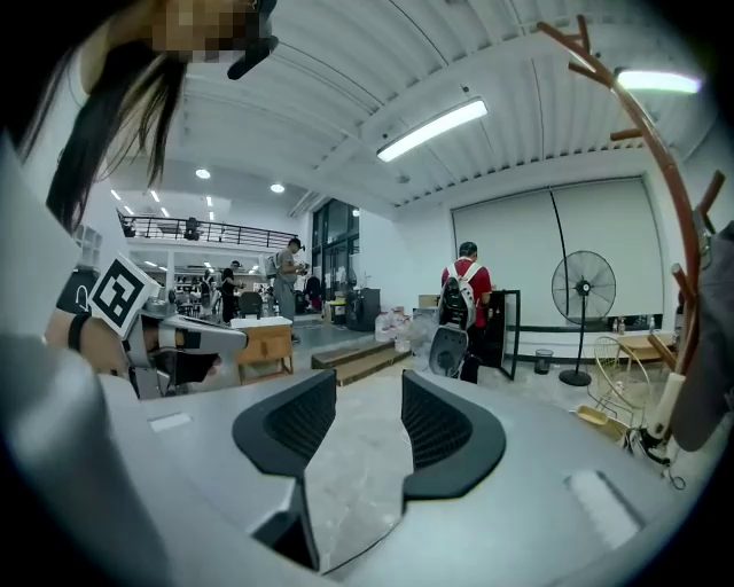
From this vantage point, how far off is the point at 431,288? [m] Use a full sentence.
Seen from the camera, the point at 431,288 lies at a depth of 3.01 m.
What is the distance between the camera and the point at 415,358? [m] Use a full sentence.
In this image, the depth of the point at 415,358 is roughly 2.53 m.
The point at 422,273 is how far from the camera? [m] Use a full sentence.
Looking through the camera, the point at 422,273 is about 3.14 m away.
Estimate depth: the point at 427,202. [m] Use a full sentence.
The z-distance from the camera to the point at 427,202 is 2.96 m.
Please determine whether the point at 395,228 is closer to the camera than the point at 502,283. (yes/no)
No
